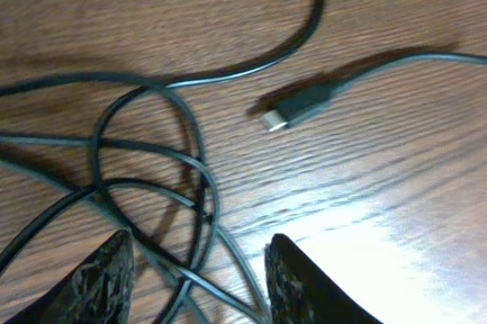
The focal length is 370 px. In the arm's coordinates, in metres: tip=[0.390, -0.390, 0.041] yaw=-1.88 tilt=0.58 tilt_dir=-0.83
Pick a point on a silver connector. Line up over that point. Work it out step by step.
Silver connector: pixel (272, 120)
Where the gripper would land: (168, 215)
Gap right in the picture ≈ 0.041 m
Gap up in the picture ≈ 0.037 m
Picture right, in the arm's axes = (cos(yaw), sin(yaw)) = (cos(-1.88), sin(-1.88)) = (-0.304, -0.953)
Picture up, in the arm's axes = (-sin(yaw), cos(yaw)) = (0.953, -0.304)
Move = gap right · picture right + gap up · picture up = 0.041 · (-0.304, -0.953) + 0.037 · (0.953, -0.304) = (0.023, -0.050) m
New position = tip + move = (0.390, -0.390) + (0.023, -0.050) = (0.413, -0.440) m
Distance to move = √(0.023² + (-0.050)²) = 0.055 m
Lined up before moving (within 0.02 m)? 0.055 ≥ 0.02, so no
